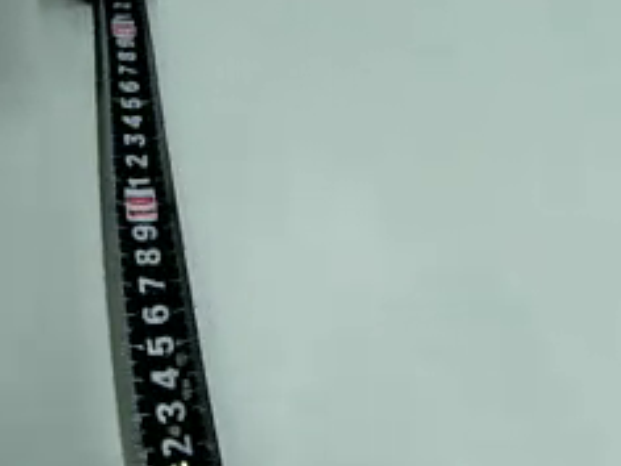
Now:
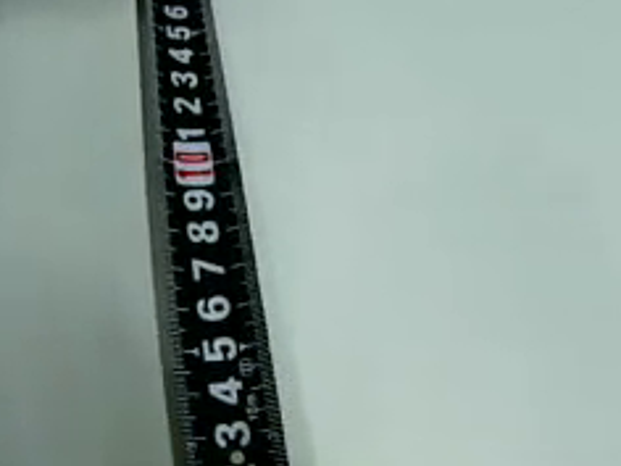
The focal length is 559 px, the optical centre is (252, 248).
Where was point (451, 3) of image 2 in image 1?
[358, 58]
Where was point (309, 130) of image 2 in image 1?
[234, 161]
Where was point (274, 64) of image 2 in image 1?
[207, 111]
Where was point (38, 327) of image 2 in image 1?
[5, 320]
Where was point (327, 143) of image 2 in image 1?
[249, 171]
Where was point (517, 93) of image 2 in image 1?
[413, 127]
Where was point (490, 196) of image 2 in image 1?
[388, 209]
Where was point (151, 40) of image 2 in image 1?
[106, 89]
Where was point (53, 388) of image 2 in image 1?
[17, 369]
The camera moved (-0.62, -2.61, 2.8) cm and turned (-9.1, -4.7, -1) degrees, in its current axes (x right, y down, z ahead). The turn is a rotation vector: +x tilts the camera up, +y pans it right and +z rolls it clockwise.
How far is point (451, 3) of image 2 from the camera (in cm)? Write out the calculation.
Match in image 1: (358, 58)
Lens distortion: too large to triangulate
Estimated depth ≈ 17.2 cm
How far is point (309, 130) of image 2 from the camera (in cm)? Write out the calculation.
Match in image 1: (234, 161)
Lens distortion: small
Corrected for the turn = (234, 161) rotated by (9.1, 4.7, 1) degrees = (283, 67)
Parallax in y = 67 − 130 = -63 px
Pixels from centre = 67 − 248 = -181 px
Depth = (focal length × move down − pixels from centre × move ahead) / parallax = (559 × (-2.61) − (-181) × 2.8) / (-63) = (-1458.99 − (-506.8)) / (-63) = -952.19 / (-63) = 15.1 cm
